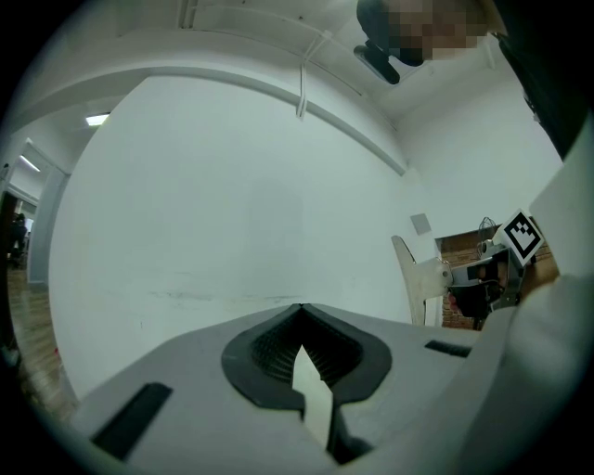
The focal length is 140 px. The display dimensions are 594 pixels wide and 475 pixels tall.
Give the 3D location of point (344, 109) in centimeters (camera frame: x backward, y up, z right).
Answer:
(-88.7, 104.7, 38.6)

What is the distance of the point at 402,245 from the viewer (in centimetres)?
21.6

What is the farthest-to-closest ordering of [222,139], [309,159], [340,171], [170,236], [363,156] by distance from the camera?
[363,156] > [340,171] > [309,159] > [222,139] > [170,236]

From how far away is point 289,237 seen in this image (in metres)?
0.529

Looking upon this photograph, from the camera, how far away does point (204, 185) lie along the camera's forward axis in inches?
16.41

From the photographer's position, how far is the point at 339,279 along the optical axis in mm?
603

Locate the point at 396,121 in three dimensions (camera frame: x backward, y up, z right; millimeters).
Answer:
(-1416, 1669, 1421)

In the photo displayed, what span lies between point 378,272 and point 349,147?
0.852 metres

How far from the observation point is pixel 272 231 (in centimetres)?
50.2

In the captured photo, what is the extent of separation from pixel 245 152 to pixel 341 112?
0.880 metres

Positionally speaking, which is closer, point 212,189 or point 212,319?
point 212,319

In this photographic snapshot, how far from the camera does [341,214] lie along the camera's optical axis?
2.232 ft

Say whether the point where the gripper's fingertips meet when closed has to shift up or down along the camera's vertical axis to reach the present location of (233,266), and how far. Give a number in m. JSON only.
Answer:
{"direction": "down", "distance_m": 0.043}

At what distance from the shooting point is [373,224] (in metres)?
0.802

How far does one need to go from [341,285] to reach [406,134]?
2114 millimetres

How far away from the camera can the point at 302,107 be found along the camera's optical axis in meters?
0.677

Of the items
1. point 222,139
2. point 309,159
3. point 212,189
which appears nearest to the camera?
point 212,189

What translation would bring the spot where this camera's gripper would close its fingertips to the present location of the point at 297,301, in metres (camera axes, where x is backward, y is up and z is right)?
(-0.387, -0.188, -0.010)

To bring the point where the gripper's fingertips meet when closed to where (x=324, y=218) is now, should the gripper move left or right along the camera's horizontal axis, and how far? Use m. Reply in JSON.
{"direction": "right", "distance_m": 0.112}

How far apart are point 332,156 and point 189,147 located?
0.721 m

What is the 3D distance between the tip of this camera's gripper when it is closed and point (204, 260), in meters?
0.403

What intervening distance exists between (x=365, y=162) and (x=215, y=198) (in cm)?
101.1

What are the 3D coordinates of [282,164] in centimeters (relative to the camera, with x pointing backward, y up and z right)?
(-57.6, 31.8, -6.7)

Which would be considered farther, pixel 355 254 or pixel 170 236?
pixel 355 254

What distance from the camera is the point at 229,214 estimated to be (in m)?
0.443

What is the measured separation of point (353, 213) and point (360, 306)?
491mm

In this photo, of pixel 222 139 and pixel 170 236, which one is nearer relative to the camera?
pixel 170 236
